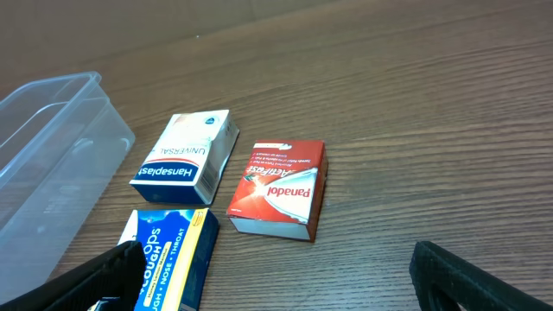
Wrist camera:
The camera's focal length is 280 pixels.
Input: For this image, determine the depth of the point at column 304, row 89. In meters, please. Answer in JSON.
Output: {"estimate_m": 0.37}
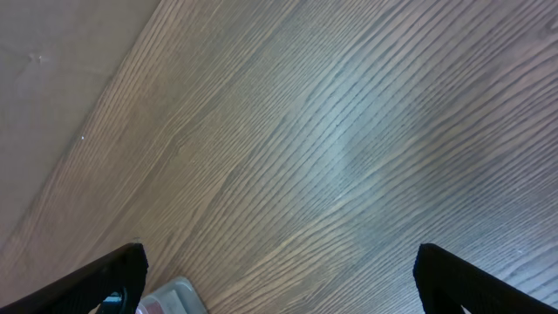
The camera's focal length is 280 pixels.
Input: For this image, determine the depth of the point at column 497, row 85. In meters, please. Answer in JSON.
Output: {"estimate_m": 0.28}
